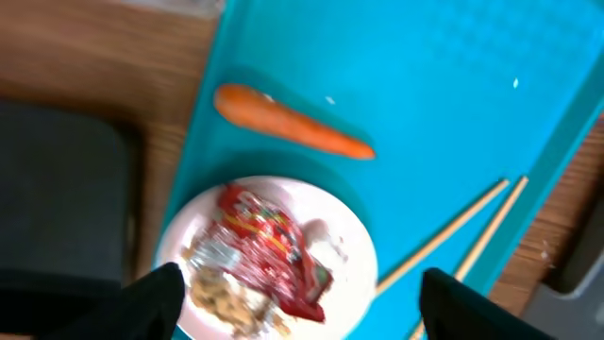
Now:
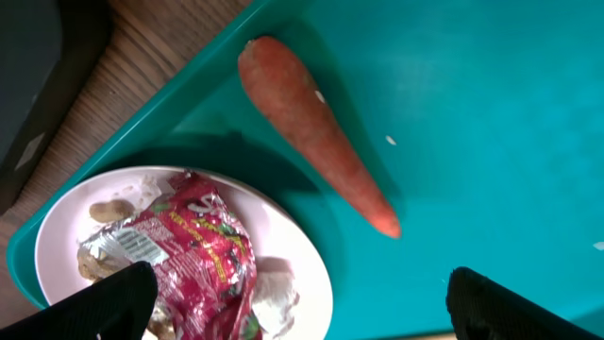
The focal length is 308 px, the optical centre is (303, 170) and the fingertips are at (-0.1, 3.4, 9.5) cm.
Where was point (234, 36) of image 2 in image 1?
[204, 95]
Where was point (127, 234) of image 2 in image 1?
[210, 247]
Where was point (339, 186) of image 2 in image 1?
[313, 143]
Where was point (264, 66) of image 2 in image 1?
[229, 100]
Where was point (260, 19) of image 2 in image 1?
[213, 78]
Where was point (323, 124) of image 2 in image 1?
[280, 111]
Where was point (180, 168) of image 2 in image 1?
[217, 186]
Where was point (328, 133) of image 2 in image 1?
[286, 115]
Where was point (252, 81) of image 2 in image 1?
[228, 112]
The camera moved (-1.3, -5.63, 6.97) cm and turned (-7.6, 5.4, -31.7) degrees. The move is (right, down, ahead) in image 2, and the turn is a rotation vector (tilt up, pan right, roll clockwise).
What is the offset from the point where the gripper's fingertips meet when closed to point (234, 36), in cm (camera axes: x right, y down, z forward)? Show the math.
In image 1: (204, 95)
Lens distortion: small
Without the rotation = (204, 95) rotated by (7.6, -5.4, 31.7) degrees = (237, -4)
Parallax in y = -4 - 36 = -40 px
Pixels from centre = -4 - 170 = -174 px
Depth = (focal length * move down - pixels from centre * move ahead) / parallax = (308 * (-5.63) - (-174) * 6.97) / (-40) = (-1734.04 - (-1212.78)) / (-40) = -521.26 / (-40) = 13.0 cm
Right of the camera = (x - centre x) * depth / focal length = (234 - 303) * 13.0 / 308 = -2.9 cm
Down from the camera = (y - centre y) * depth / focal length = (36 - 170) * 13.0 / 308 = -5.7 cm
Offset = (right, down, depth) - fingertips = (-2.9, -5.7, 13.0) - (-0.1, 3.4, 9.5) = (-2.8, -9.1, 3.5) cm
Between the fingers? no
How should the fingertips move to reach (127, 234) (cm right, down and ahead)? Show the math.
In image 1: (210, 247)
Lens distortion: small
Without the rotation = (210, 247) rotated by (7.6, -5.4, 31.7) degrees = (163, 140)
Parallax in y = 140 - 234 = -94 px
Pixels from centre = 140 - 170 = -30 px
Depth = (focal length * move down - pixels from centre * move ahead) / parallax = (308 * (-5.63) - (-30) * 6.97) / (-94) = (-1734.04 - (-209.1)) / (-94) = -1524.94 / (-94) = 16.2 cm
Right of the camera = (x - centre x) * depth / focal length = (127 - 303) * 16.2 / 308 = -9.3 cm
Down from the camera = (y - centre y) * depth / focal length = (234 - 170) * 16.2 / 308 = 3.4 cm
Offset = (right, down, depth) - fingertips = (-9.3, 3.4, 16.2) - (-0.1, 3.4, 9.5) = (-9.2, 0.0, 6.7) cm
Between the fingers? no
